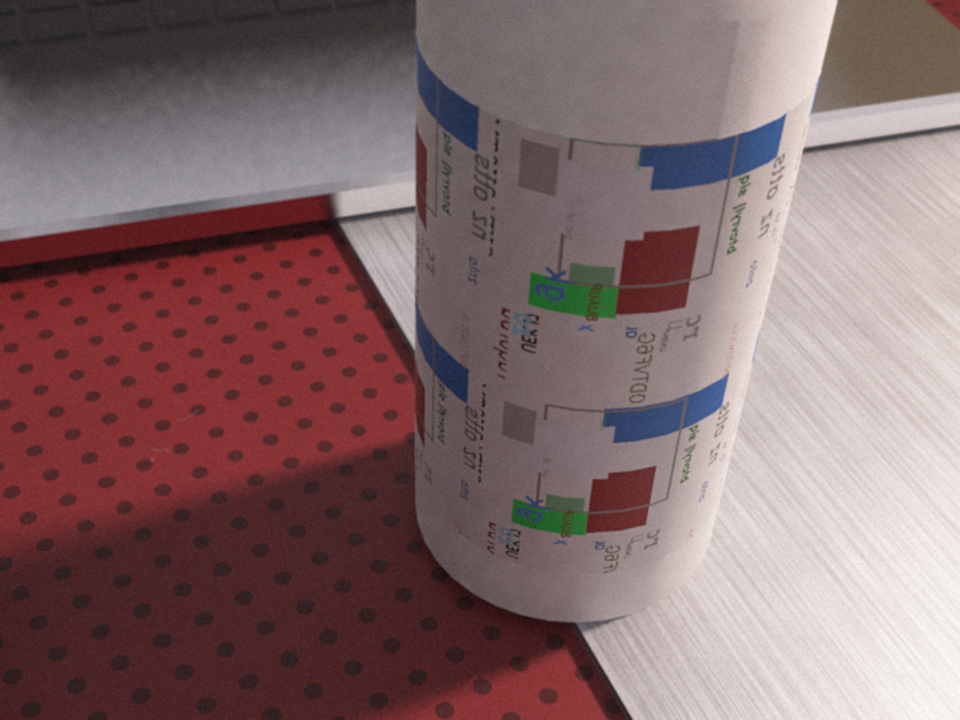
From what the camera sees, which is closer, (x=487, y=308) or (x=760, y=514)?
(x=487, y=308)

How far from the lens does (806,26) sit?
18.1 centimetres

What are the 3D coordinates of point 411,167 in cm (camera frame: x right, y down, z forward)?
(-1.8, -5.1, 34.9)

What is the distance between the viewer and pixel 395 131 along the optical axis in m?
0.362

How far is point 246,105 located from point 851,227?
172 mm

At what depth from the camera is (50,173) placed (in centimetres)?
34.2

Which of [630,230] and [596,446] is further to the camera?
[596,446]

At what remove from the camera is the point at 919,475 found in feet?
0.946

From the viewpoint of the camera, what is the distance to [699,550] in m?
0.262

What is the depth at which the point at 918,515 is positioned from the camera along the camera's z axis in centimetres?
27.9

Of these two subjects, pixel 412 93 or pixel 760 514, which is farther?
pixel 412 93

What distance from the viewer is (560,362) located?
0.211 m

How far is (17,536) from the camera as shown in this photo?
0.887 ft

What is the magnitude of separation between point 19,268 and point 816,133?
0.224m

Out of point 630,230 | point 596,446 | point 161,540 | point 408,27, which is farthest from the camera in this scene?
point 408,27

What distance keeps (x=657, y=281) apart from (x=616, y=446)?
36 mm

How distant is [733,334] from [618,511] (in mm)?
40

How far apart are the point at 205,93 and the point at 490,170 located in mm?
203

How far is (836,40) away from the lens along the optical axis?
41.0 cm

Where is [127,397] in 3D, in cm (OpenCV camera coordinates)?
(-8.1, 0.9, 30.2)

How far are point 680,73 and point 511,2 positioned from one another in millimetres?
24

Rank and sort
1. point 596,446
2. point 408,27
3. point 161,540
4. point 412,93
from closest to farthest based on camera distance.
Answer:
point 596,446 < point 161,540 < point 412,93 < point 408,27

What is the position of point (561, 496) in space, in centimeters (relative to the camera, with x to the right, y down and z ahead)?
(1.4, 2.4, 23.1)
